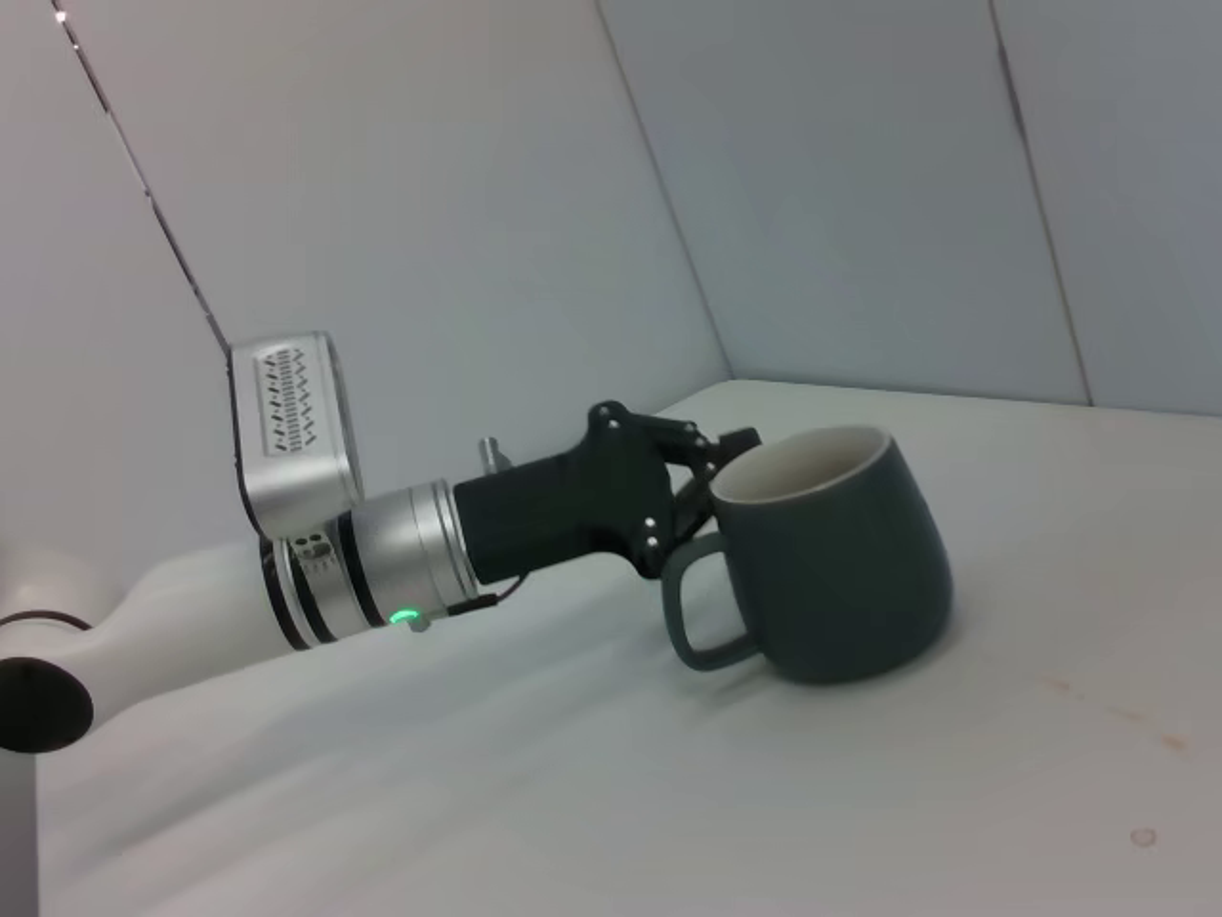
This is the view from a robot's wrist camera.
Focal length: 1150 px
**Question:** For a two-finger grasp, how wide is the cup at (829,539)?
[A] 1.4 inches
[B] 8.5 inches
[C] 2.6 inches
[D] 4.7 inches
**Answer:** D

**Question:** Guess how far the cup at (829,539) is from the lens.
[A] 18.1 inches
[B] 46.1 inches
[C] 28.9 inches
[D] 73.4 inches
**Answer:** A

